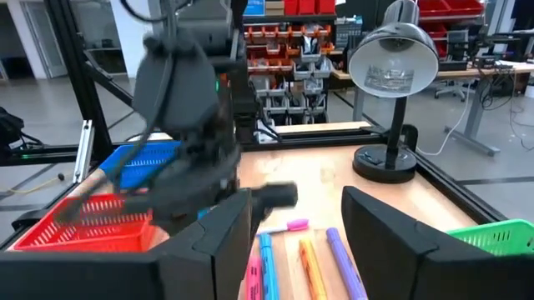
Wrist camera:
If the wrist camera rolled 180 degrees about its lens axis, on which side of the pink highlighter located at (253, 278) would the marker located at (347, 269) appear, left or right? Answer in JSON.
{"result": "left"}

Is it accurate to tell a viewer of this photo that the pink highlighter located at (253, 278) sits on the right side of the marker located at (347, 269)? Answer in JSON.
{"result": "no"}

